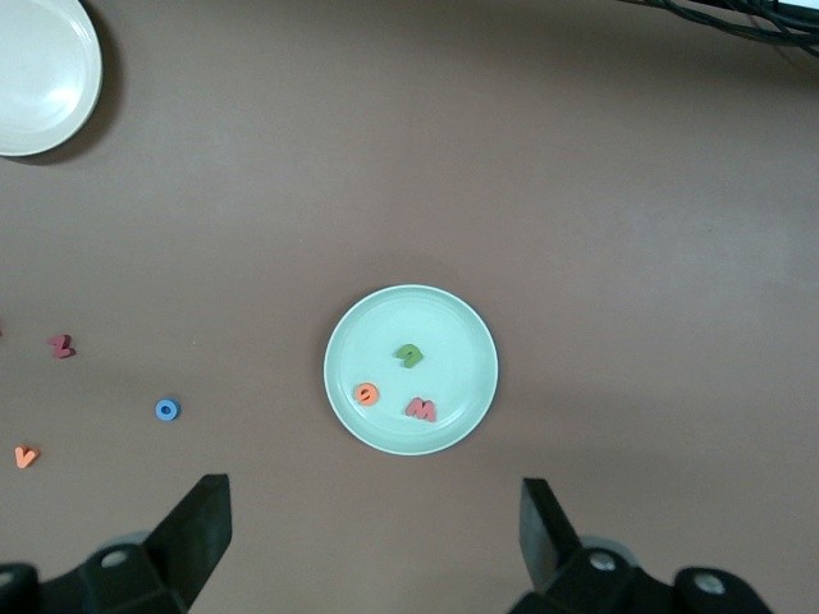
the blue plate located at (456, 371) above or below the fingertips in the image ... above
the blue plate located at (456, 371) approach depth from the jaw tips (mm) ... 413
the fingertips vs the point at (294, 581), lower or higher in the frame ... higher
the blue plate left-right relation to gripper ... right
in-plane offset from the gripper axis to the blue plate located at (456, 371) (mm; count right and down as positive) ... 66, 62
